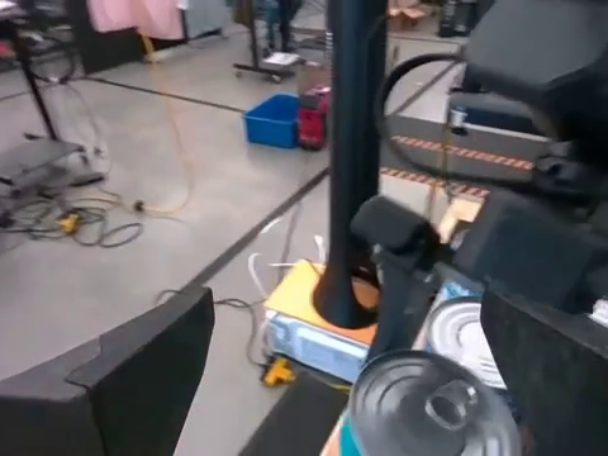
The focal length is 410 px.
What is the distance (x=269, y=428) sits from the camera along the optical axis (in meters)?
0.817

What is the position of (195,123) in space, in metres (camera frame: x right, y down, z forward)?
(-0.869, -0.839, 3.321)

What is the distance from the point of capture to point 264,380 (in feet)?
4.593

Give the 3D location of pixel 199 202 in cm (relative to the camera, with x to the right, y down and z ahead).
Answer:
(-60.4, -15.0, 239.4)

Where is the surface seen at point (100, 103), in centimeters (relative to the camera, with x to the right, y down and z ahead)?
(-184.6, -113.3, 375.4)

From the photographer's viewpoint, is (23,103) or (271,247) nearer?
(271,247)

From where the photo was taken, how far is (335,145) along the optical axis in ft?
3.368

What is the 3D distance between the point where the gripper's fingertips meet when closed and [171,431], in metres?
0.052

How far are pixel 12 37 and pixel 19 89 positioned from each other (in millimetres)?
1658

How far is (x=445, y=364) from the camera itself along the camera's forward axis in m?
0.214

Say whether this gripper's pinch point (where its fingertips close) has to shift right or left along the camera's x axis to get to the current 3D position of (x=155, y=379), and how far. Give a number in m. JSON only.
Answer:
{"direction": "left", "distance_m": 0.040}

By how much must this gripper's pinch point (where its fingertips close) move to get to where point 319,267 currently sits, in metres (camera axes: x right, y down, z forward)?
(0.046, 0.126, 1.395)

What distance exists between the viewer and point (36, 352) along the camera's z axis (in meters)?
1.548

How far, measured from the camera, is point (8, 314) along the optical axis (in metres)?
1.713

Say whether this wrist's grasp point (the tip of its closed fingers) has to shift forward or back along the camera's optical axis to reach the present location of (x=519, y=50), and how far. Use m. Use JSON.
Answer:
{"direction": "forward", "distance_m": 0.035}

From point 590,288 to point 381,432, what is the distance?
106mm

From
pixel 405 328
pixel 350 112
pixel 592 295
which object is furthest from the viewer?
pixel 350 112

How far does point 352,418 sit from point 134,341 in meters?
0.142

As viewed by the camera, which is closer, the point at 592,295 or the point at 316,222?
the point at 592,295

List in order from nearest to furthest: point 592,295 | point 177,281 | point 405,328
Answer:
point 592,295 < point 405,328 < point 177,281

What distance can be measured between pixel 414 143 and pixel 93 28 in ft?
10.955

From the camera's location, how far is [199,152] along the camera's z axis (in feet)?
9.570

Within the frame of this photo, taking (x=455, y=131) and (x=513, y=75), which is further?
(x=455, y=131)

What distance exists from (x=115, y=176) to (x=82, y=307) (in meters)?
1.173

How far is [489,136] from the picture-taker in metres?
0.995

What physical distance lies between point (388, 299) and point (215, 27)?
5.880 m

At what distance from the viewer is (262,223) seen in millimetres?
2188
